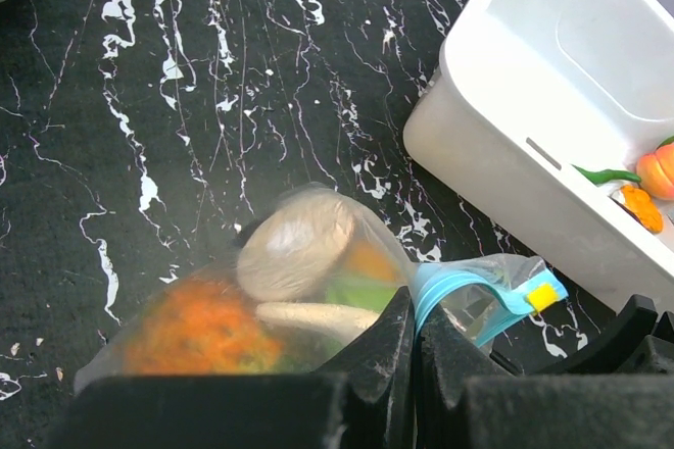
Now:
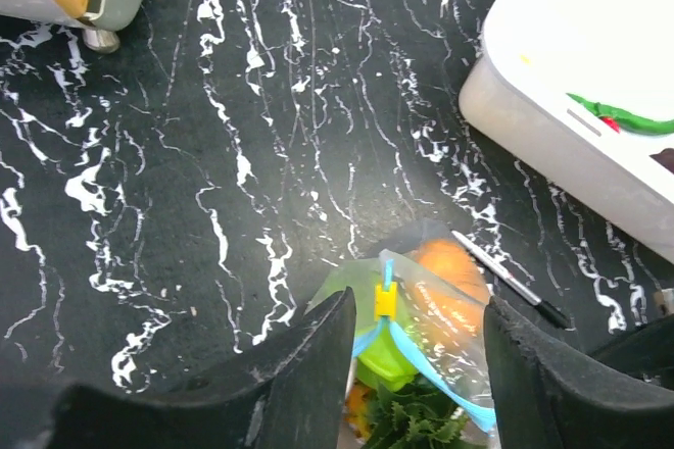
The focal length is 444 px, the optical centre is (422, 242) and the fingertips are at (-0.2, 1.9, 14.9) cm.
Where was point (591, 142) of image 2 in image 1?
[555, 176]
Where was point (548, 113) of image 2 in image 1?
[512, 142]
